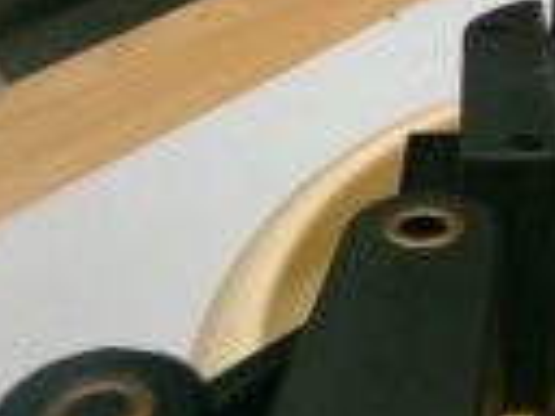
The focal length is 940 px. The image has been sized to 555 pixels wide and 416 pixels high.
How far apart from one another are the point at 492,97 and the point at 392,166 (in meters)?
0.047

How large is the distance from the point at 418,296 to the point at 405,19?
0.913 ft

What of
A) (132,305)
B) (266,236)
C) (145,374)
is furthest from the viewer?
(132,305)

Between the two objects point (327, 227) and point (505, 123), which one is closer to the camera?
point (505, 123)

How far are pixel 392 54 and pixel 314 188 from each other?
19.8cm

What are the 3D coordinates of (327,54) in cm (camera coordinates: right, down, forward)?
(1.7, -5.3, 32.8)

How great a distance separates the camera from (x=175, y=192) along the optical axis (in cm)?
29.2

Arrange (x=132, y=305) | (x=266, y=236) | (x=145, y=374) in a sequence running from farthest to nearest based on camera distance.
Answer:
(x=132, y=305) → (x=266, y=236) → (x=145, y=374)

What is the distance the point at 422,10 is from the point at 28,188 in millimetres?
145

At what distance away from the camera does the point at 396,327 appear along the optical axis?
67 mm

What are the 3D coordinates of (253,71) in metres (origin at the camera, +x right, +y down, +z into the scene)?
(-0.008, -0.051, 0.362)

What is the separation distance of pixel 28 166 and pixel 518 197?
11.14 inches

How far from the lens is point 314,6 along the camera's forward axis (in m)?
0.390

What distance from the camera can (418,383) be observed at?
0.062m

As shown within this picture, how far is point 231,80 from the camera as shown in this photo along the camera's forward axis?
1.181 ft

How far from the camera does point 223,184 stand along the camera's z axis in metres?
0.290

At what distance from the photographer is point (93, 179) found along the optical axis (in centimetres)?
30.7

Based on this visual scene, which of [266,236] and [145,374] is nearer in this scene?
[145,374]

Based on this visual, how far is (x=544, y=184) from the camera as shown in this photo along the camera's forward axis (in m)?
0.080

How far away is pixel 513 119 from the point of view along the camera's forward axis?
0.086m

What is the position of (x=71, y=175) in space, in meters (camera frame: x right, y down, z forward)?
(-0.065, -0.012, 0.337)

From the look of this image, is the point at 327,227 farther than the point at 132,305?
No

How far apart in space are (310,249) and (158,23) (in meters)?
0.292
